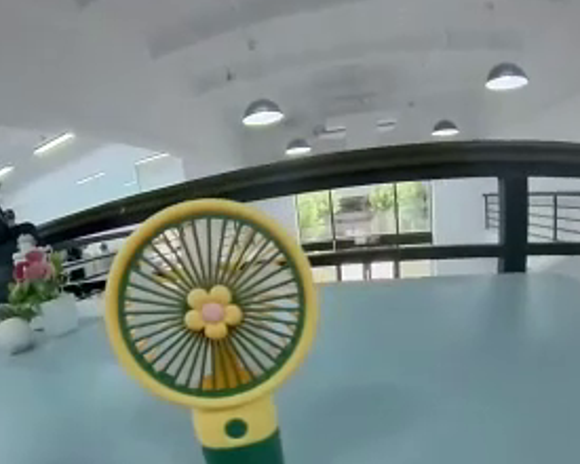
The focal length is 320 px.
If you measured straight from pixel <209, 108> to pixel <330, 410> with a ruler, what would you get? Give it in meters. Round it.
6.22 m
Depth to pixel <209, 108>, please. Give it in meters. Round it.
5.76 m
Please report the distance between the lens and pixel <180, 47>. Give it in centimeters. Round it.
410 cm
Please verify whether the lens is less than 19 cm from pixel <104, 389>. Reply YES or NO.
NO
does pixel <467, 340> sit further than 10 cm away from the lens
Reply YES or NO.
YES
